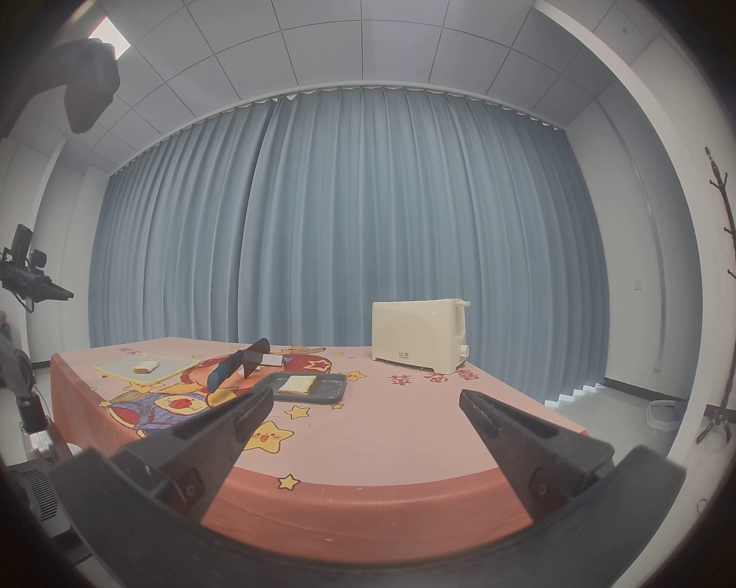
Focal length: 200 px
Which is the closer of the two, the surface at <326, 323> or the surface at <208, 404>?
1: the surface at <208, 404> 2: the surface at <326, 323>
1

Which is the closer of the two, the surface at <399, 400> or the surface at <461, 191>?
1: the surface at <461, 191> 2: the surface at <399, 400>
2

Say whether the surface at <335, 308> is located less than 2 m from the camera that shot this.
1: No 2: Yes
2

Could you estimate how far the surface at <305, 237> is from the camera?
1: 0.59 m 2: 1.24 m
2

